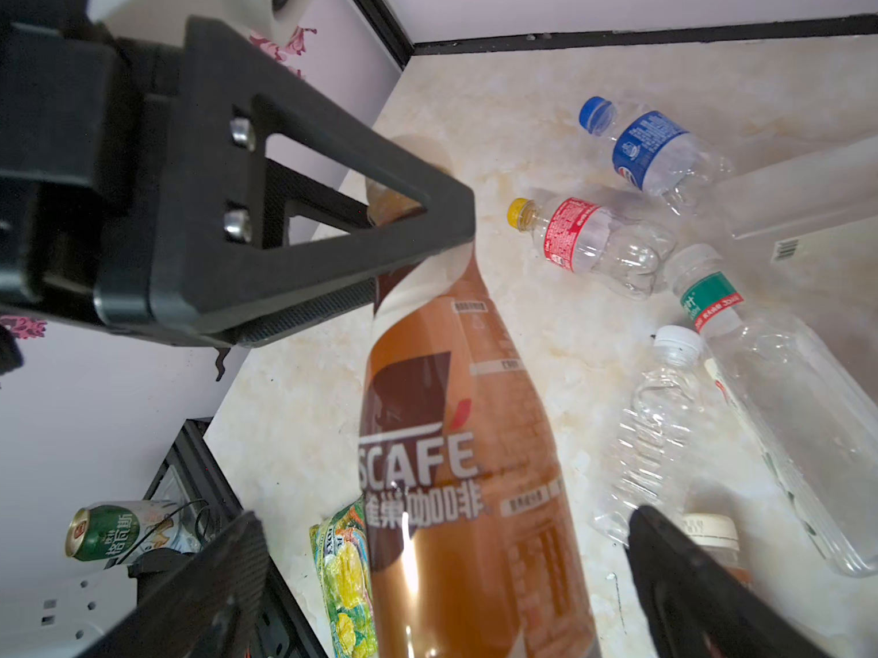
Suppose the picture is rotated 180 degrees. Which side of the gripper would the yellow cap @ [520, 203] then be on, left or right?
left

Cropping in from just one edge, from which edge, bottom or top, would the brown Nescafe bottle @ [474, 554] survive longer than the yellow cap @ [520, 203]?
top

